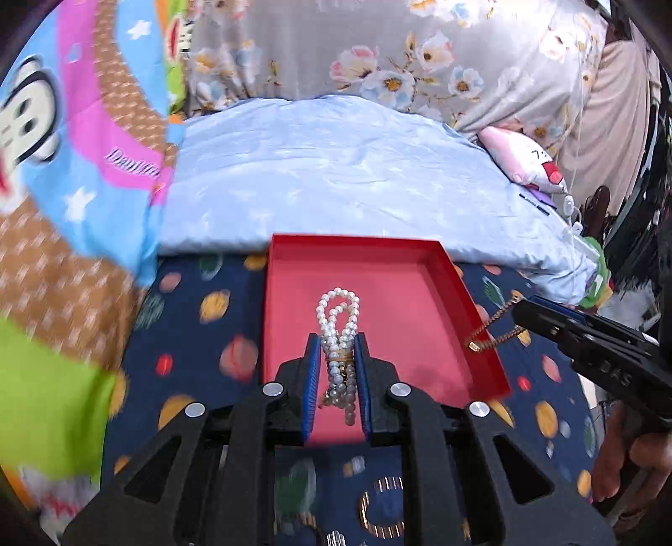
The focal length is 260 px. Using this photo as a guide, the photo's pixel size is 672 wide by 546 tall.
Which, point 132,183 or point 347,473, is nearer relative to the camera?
point 347,473

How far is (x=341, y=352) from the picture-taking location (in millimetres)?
120

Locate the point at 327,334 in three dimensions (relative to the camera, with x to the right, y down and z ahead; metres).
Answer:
(-0.004, 0.031, 0.125)

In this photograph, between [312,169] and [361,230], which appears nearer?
[361,230]

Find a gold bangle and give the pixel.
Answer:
(380, 507)

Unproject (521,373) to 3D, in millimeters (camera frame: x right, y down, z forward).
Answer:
(259, 141, 273)

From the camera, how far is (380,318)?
1.020 ft

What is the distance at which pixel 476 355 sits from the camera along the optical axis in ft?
0.878

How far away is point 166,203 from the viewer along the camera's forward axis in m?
0.340

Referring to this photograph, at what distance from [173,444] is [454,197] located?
2.005ft

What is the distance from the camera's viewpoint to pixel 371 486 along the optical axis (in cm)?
17.4

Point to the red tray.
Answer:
(420, 303)

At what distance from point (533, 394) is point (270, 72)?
117.8cm

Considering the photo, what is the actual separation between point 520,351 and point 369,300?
246mm

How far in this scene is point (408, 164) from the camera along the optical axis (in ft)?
1.995

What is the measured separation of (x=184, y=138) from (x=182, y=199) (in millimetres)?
332

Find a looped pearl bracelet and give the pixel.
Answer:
(338,318)

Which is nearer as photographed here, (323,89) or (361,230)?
(361,230)

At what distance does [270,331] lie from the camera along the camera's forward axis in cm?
27.5

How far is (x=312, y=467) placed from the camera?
182 millimetres
